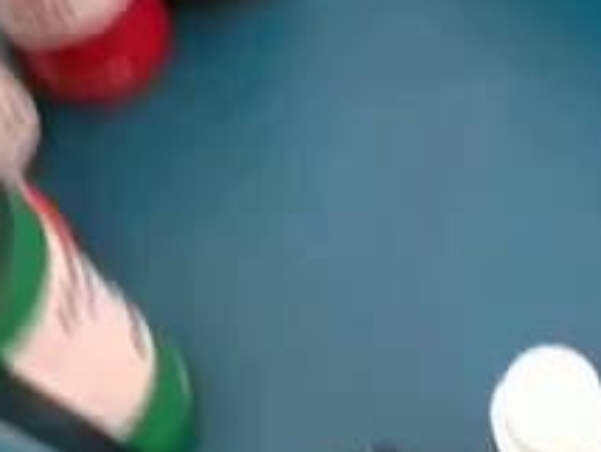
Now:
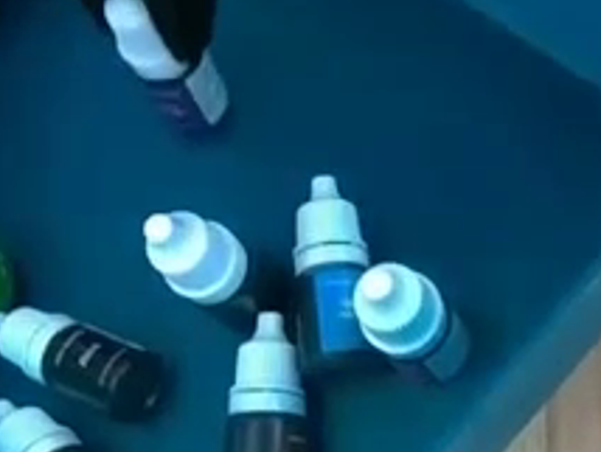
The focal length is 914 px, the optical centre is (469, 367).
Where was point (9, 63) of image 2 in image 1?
[194, 105]
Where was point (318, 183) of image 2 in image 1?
out of view
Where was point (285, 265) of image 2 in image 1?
hidden
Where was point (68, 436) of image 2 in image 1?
out of view
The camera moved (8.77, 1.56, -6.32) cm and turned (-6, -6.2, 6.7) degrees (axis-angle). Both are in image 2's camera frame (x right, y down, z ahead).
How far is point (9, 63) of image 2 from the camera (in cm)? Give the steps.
In image 1: (194, 105)
Lens distortion: small
Without the rotation = (194, 105) rotated by (6, 6.2, -6.7) degrees = (257, 36)
Parallax in x = 257 − 9 = 248 px
Pixels from centre = 257 − 469 = -212 px
Depth = (focal length × move right − pixels from centre × move ahead) / parallax = (914 × 8.77 − (-212) × (-6.32)) / 248 = (8015.78 − 1339.84) / 248 = 6675.94 / 248 = 26.9 cm
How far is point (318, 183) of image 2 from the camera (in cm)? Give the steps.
In image 1: out of view, so can't triangulate
Depth by eye ≈ 22.1 cm
